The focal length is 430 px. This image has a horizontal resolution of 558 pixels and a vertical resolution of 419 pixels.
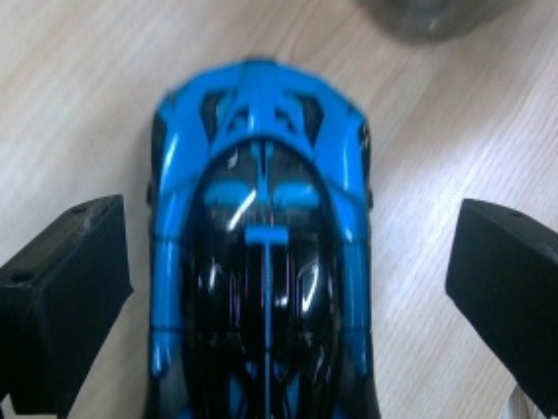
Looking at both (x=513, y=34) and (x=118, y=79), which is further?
(x=513, y=34)

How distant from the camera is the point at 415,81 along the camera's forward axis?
166 millimetres

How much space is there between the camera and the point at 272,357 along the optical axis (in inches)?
4.22

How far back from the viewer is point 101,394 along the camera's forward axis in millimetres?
131

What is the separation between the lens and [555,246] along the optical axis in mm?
78

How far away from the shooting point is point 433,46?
6.68 inches

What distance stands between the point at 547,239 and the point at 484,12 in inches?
5.16

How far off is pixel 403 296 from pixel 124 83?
0.12 m

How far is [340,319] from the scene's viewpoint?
113 millimetres

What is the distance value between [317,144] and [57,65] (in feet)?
0.33

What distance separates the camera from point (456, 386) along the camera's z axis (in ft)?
0.48

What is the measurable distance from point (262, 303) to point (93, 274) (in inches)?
1.73

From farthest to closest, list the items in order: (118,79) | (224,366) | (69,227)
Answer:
(118,79), (224,366), (69,227)

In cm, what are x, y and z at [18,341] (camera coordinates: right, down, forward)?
(-4.1, 2.1, 6.4)

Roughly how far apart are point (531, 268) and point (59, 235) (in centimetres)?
8.7

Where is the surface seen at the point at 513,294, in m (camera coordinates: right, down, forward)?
(0.044, 0.016, 0.083)

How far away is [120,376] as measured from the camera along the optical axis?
0.13m

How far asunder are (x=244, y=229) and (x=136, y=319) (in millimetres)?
53

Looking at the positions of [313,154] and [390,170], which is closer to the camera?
[313,154]

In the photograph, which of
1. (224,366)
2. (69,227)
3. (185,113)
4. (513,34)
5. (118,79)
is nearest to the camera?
(69,227)

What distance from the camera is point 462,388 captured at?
146mm

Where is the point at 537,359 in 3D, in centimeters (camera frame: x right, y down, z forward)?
(4.5, 2.6, 7.7)
